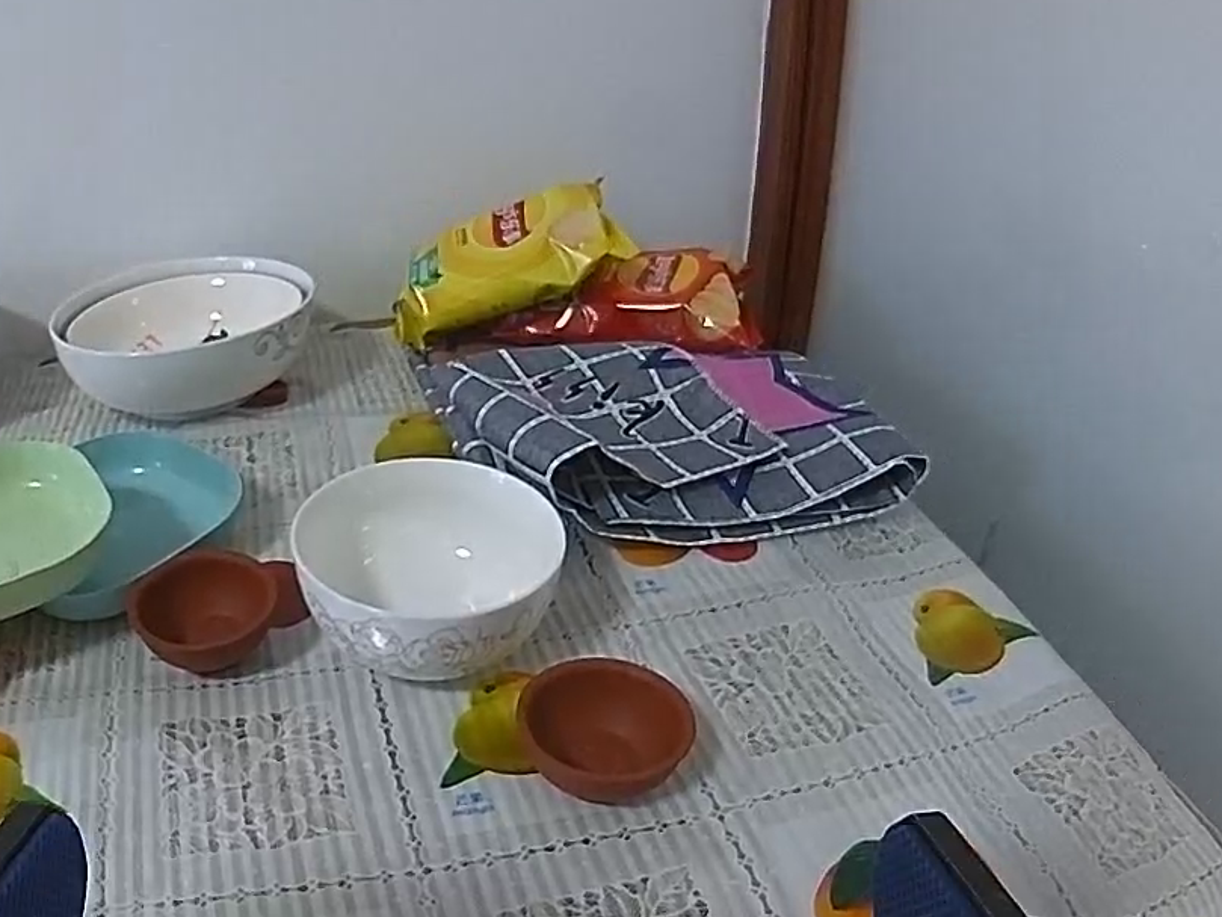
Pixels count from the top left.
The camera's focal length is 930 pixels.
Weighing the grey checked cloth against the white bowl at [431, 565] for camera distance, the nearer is the white bowl.
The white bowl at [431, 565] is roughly 0.116 meters across.
